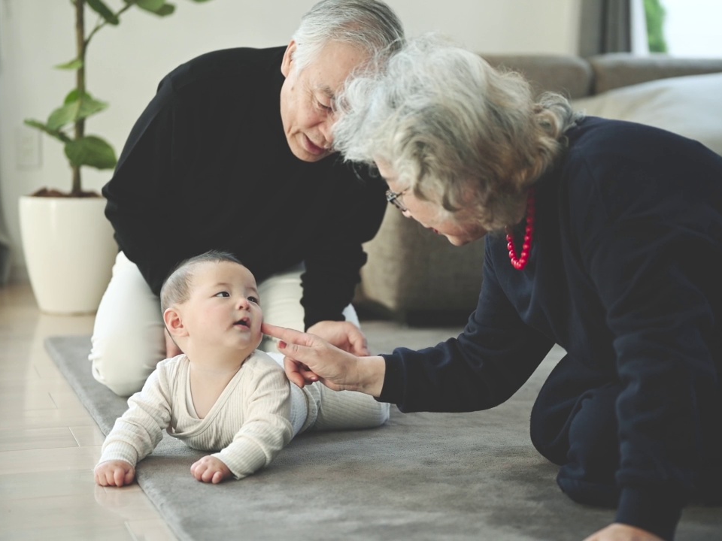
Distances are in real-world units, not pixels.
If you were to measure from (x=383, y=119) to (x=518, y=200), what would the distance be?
20cm

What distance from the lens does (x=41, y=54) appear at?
155 inches

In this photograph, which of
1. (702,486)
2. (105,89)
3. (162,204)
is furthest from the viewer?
(105,89)

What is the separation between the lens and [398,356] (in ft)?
5.15

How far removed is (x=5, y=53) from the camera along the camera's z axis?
3939 millimetres

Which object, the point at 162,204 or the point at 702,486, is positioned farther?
the point at 162,204

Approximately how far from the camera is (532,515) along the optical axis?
1375mm

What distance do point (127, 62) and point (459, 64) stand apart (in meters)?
3.05

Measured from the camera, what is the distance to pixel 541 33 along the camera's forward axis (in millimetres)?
4534

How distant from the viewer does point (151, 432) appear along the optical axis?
5.44 feet

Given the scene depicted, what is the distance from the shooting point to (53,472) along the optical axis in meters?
1.65

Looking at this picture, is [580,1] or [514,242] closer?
[514,242]

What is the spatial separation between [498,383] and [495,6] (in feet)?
10.5

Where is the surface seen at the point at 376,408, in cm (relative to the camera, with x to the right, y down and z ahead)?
(3, 26, 188)

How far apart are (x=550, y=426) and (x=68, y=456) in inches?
32.1

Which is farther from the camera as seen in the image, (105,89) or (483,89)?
(105,89)

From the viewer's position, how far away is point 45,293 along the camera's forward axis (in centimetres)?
338

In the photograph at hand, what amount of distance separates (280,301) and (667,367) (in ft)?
3.72

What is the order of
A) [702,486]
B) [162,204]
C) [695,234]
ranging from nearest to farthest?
[695,234], [702,486], [162,204]

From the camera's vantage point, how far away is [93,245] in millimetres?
3367

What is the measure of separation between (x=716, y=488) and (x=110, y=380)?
49.3 inches

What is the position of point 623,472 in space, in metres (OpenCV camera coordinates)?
(0.29, 0.22, 1.10)

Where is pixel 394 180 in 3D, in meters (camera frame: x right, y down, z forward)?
(0.04, -0.11, 1.22)
